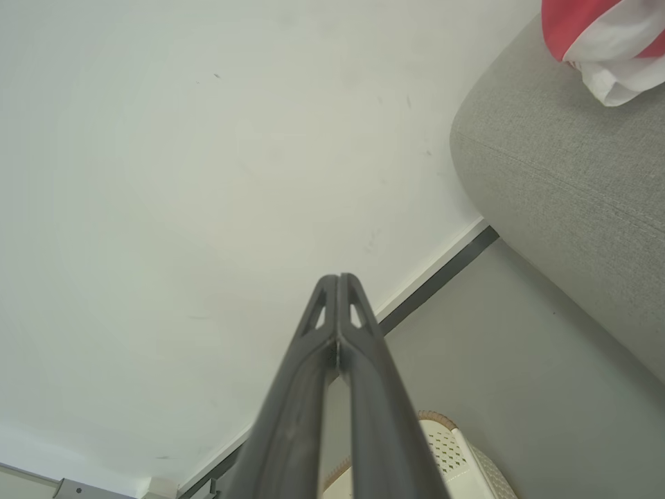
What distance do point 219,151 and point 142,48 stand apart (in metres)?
0.164

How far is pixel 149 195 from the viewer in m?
0.587

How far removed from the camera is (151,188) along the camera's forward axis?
0.582 m

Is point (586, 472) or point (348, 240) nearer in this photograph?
point (586, 472)

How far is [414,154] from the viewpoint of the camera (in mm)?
599

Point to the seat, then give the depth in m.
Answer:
(634, 208), 0.207 m

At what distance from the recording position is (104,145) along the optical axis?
1.793ft

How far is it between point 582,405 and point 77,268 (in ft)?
2.778

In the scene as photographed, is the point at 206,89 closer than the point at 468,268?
Yes

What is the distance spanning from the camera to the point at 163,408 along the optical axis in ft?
2.637

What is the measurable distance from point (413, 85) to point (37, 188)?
2.053 ft

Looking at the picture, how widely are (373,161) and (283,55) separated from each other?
20.9 centimetres

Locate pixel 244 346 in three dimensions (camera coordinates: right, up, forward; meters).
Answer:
(-0.196, -0.217, 0.748)

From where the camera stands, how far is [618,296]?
9.18 inches

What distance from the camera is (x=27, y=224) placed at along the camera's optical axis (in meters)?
0.587

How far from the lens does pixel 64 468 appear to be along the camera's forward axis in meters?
0.826

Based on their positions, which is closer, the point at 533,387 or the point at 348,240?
the point at 533,387

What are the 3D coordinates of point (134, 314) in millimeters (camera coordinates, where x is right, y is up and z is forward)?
(-394, -130, 683)
